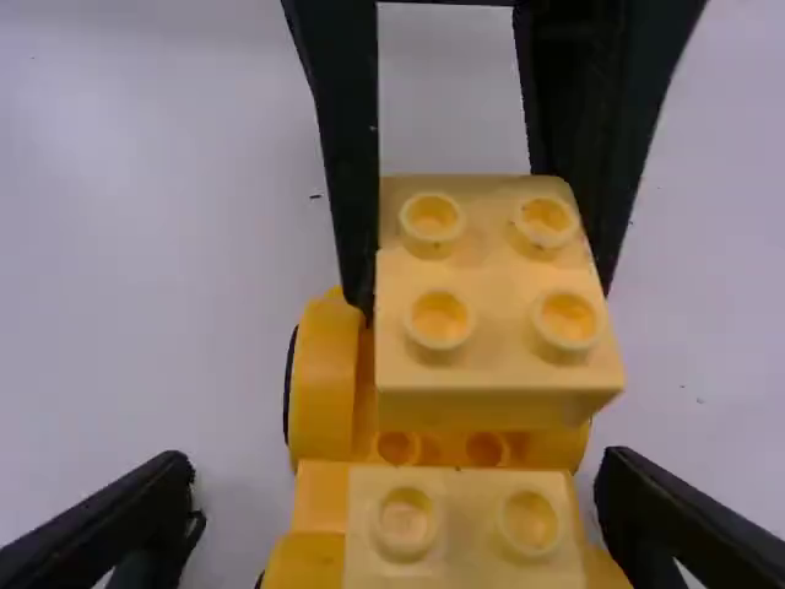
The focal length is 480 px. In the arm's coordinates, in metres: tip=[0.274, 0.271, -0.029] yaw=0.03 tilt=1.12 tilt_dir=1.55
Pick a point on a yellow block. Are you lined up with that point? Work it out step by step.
Yellow block: pixel (491, 264)
Spot straight below the gripper: (397, 476)
Error right in the picture: about 0.009 m
Error up in the picture: about 0.016 m
Picture right, in the arm's axes = (cos(yaw), sin(yaw)) = (cos(0.03), sin(0.03)) = (1.000, 0.030)
Picture up, in the arm's axes = (-sin(yaw), cos(yaw)) = (-0.030, 1.000)
Move = error right * picture right + error up * picture up = 0.009 * (1.000, 0.030) + 0.016 * (-0.030, 1.000) = (0.009, 0.016) m
Target = tip + move = (0.274, 0.271) + (0.009, 0.016) = (0.283, 0.287) m
Distance to move = sqrt(0.009^2 + 0.016^2) = 0.018 m
Lined up (within 0.02 m)? 0.018 < 0.02, so yes
